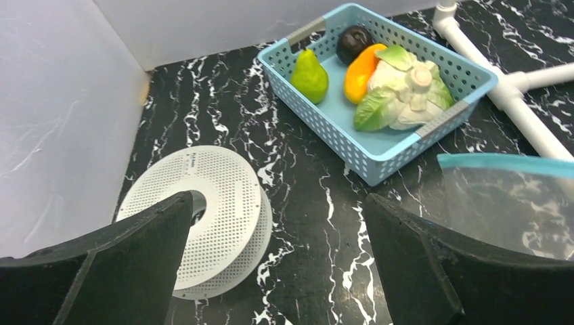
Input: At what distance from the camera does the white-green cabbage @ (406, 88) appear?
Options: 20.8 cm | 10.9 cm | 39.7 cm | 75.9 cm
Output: 39.7 cm
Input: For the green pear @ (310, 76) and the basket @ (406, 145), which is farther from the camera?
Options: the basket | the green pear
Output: the green pear
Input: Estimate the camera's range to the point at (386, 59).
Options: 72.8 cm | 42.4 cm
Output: 42.4 cm
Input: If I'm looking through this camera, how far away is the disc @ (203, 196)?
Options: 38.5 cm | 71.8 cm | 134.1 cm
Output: 38.5 cm
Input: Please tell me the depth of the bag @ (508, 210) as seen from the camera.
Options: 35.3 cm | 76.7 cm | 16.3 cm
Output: 35.3 cm
